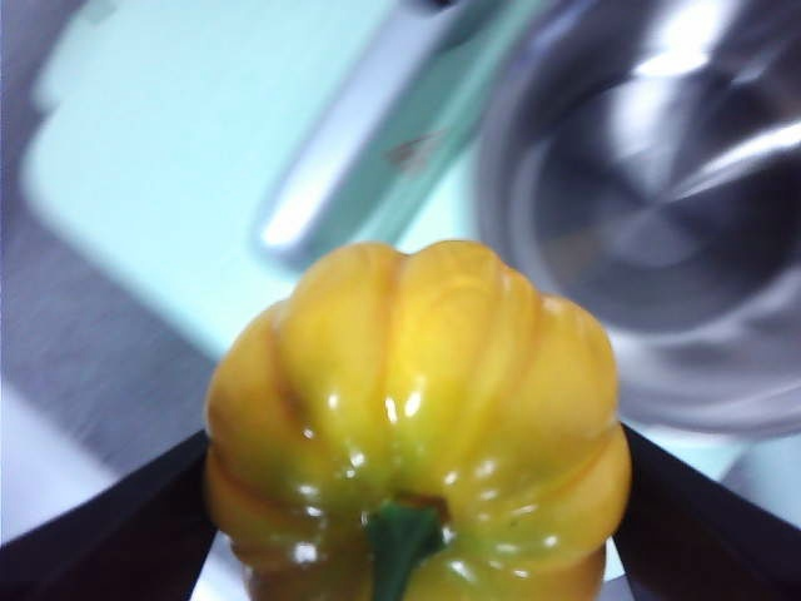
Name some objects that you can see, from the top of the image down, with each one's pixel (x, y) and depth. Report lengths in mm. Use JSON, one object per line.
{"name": "light green cutting board", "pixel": [162, 142], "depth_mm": 252}
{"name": "metal bowl", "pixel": [640, 162], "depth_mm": 237}

